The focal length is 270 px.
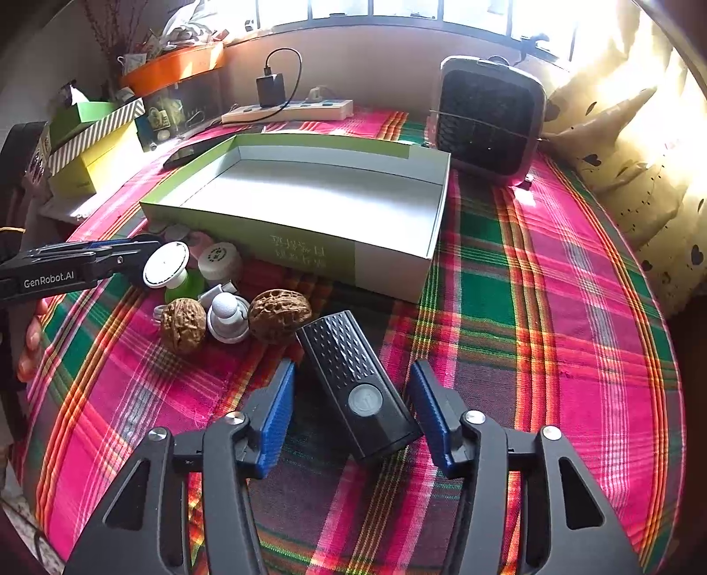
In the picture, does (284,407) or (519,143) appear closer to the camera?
(284,407)

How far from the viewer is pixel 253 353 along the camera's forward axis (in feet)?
0.438

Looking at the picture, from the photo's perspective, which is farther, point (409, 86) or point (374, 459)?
point (409, 86)

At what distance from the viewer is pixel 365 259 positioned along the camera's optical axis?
13.5cm

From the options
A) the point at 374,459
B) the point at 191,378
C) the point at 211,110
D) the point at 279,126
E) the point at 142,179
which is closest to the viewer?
the point at 374,459

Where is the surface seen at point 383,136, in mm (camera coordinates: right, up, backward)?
(44, 222, -331)

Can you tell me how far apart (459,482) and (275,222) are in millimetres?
158

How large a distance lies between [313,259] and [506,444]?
12.9 centimetres

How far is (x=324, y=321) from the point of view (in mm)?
118

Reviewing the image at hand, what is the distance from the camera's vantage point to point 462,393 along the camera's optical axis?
118mm

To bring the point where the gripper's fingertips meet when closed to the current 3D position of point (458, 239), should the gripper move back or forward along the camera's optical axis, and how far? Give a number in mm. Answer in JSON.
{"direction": "forward", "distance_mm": 59}

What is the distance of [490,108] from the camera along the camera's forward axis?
0.188 meters

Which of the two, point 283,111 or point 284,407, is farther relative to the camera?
point 283,111

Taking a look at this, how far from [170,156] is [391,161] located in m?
0.347

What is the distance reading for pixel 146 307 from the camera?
151 mm

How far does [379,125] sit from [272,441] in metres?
0.437

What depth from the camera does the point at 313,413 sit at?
0.114m

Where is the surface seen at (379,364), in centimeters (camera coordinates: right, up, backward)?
(1.1, -2.7, -10.8)

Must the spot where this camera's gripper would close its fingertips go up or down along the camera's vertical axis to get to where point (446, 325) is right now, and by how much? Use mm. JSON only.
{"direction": "up", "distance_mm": 21}

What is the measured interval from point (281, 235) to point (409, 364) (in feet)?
0.317

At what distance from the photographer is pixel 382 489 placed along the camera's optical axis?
9.2 cm

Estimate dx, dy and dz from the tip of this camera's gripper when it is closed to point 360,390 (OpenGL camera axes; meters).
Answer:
(0.002, 0.001, 0.030)

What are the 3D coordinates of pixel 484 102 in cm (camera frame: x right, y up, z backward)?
(12.6, 18.5, -18.8)

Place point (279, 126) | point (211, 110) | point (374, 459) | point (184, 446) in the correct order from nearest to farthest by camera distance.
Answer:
point (184, 446), point (374, 459), point (279, 126), point (211, 110)

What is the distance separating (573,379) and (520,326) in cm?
5.0

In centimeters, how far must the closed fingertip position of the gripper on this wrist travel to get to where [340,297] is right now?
4.5

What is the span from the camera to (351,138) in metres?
0.226
